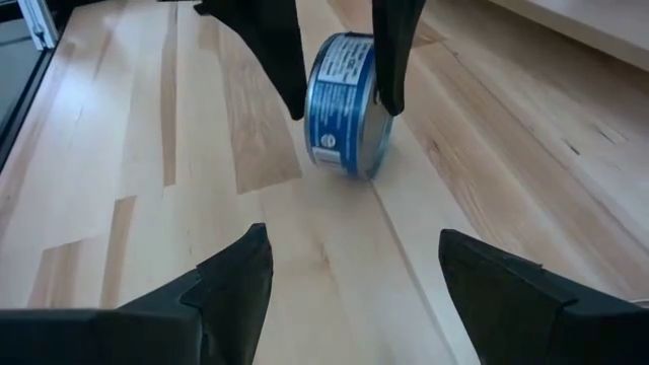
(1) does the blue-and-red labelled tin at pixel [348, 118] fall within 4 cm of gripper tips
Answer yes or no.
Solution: no
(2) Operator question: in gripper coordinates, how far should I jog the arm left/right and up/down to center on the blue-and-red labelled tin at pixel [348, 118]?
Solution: 0.2 cm to the left, 3.0 cm up
